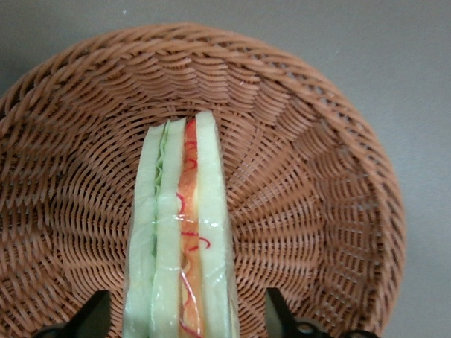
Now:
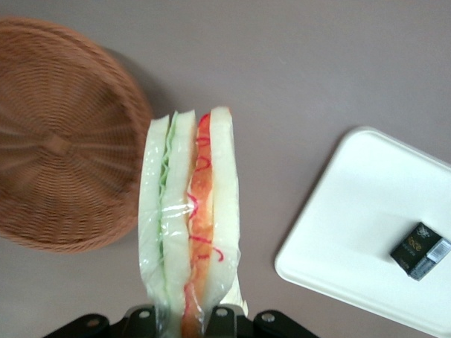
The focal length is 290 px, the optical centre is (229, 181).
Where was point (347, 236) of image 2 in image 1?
out of view
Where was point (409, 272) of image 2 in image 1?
out of view
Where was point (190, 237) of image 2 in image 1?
moved
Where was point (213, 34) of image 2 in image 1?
out of view
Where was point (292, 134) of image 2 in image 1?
out of view
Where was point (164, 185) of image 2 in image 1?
moved
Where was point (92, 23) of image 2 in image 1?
[297, 54]
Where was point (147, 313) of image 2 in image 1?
on the gripper
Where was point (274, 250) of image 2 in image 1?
out of view
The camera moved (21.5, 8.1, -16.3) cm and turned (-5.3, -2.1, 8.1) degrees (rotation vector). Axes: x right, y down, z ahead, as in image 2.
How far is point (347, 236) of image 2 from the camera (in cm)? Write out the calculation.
Match in image 1: out of view, so can't triangulate
Estimated depth ≈ 45.4 cm
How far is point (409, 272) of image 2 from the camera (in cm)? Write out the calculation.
Match in image 1: out of view, so can't triangulate
Estimated depth ≈ 41.7 cm
